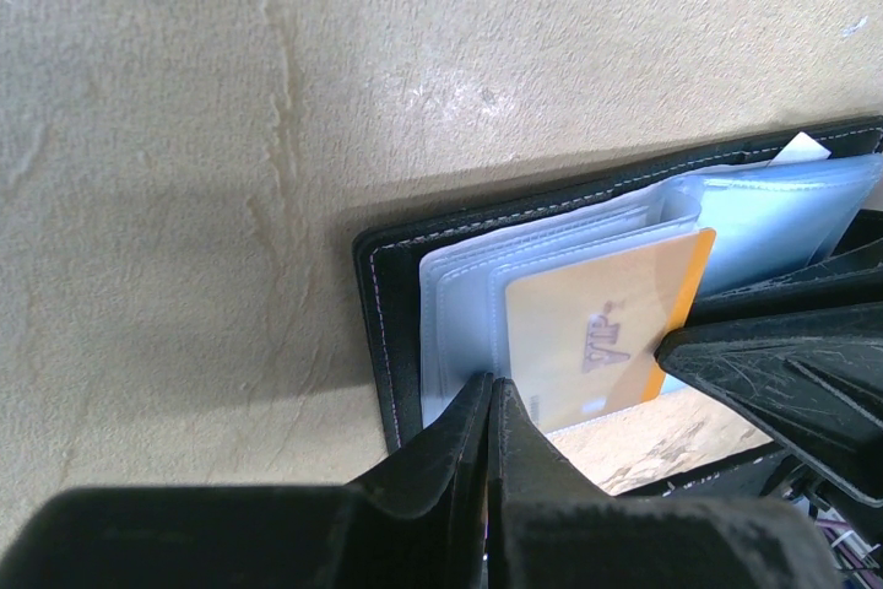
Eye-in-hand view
1. Keeping the camera still, which direction would the tan card located at (596, 309) have to move to be centred left-to-right in the image? Answer left or right.
Left
2. Judging by the photo, is the card holder located at (390, 248) left of the gripper fingertips or right of them?
Left
